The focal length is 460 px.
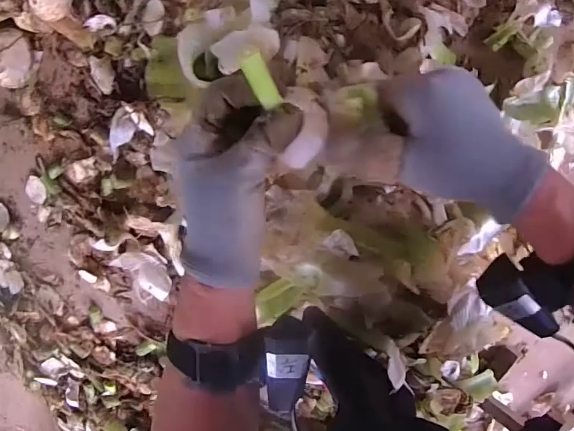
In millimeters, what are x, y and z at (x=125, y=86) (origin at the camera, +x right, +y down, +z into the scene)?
(-169, -121, 437)

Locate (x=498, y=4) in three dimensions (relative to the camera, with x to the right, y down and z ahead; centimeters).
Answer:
(21.0, -20.8, 39.1)

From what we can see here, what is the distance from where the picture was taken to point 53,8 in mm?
337

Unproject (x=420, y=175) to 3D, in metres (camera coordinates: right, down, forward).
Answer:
(0.077, -0.022, 0.258)

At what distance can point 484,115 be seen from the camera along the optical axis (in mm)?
241

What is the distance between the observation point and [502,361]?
56.4cm

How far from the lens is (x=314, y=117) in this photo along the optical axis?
0.941 feet

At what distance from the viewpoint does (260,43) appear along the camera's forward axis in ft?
0.946

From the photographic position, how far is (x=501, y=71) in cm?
42.0

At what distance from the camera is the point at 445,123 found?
0.807 ft

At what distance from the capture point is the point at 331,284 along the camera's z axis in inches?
14.73

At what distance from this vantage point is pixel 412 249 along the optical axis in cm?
34.6
